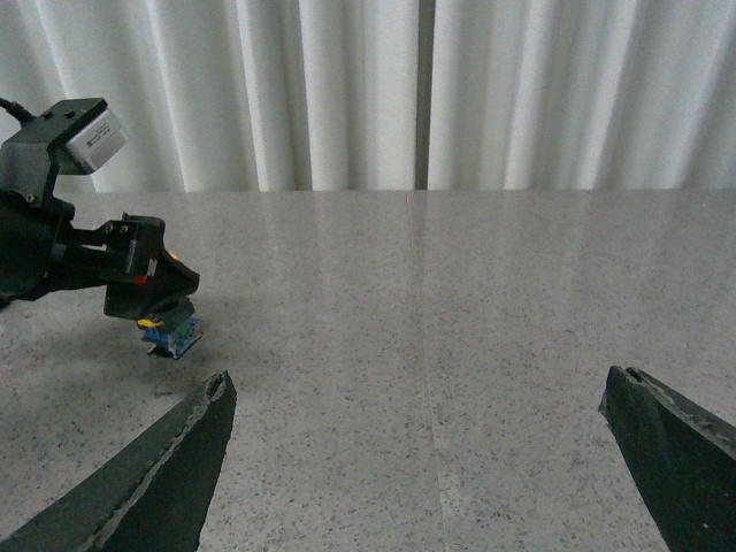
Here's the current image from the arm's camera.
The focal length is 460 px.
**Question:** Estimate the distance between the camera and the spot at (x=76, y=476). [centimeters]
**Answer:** 26.4 centimetres

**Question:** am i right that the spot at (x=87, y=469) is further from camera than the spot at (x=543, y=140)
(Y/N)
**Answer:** N

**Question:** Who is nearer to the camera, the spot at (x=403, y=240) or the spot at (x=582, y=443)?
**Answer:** the spot at (x=582, y=443)

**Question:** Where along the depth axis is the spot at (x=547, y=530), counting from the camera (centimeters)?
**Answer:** 23.4 centimetres

